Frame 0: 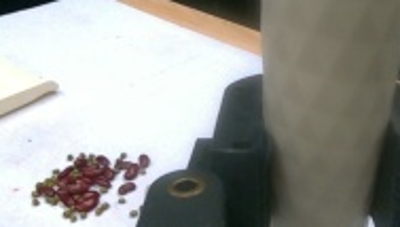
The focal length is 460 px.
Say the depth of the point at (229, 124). 8.5 cm.
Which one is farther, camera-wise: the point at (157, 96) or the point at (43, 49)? The point at (43, 49).
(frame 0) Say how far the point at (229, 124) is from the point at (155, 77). 44.0 cm.
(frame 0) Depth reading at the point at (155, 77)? 52.0 cm.
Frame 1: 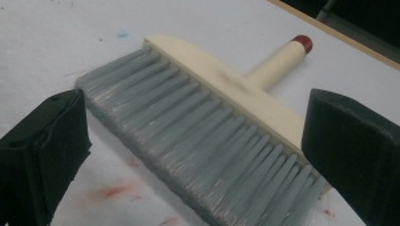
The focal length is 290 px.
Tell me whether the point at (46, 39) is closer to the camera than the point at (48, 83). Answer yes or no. No.
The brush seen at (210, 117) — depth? 18.6 cm.
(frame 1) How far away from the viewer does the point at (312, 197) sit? 16.8 cm.
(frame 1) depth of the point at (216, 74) 20.6 cm.
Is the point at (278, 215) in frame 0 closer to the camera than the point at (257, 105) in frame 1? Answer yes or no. Yes.
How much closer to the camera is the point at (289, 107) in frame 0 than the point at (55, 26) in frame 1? 14.9 cm.
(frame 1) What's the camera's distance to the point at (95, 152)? 15.8 cm.
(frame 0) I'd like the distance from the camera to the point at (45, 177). 38.4 cm.
